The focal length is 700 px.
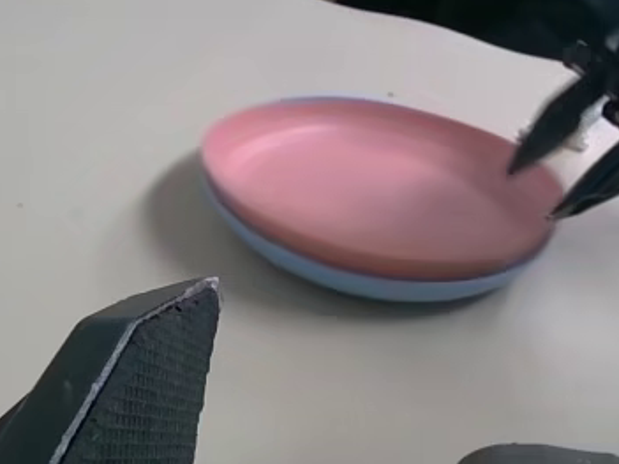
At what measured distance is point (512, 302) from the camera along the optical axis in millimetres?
333

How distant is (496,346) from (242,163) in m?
0.166

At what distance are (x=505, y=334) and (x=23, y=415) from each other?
27.2cm

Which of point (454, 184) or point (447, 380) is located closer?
point (447, 380)

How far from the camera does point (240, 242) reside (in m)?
0.341

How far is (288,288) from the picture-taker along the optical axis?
0.317m

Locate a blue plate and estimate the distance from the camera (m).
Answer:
(358, 279), 0.291 m

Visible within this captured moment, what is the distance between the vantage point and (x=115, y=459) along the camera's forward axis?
71 mm

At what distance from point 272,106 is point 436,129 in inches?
4.11

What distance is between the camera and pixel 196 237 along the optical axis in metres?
0.341

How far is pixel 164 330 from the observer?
85 millimetres

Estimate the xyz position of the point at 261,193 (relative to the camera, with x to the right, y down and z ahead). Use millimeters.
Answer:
(-24, -20, 368)

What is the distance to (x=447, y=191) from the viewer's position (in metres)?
0.405

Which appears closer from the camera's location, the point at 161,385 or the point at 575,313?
the point at 161,385

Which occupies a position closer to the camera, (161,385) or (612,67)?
(161,385)

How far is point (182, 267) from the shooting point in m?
0.321

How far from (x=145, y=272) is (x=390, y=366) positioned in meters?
0.114

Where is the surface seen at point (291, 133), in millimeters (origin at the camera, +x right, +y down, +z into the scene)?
(-9, -58, 419)
